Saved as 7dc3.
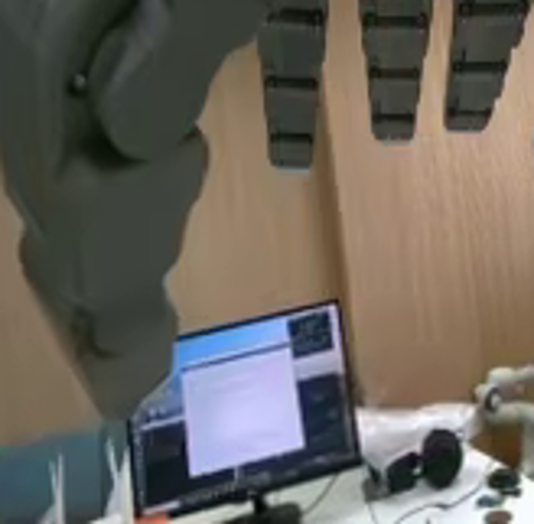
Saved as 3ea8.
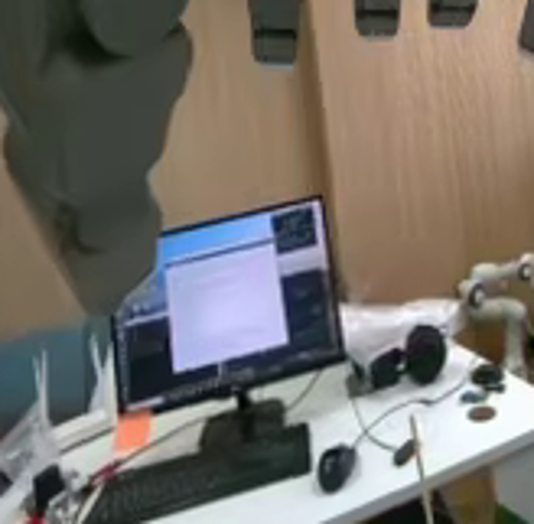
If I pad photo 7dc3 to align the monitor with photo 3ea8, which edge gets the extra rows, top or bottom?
bottom

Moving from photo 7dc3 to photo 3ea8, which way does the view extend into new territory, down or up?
down

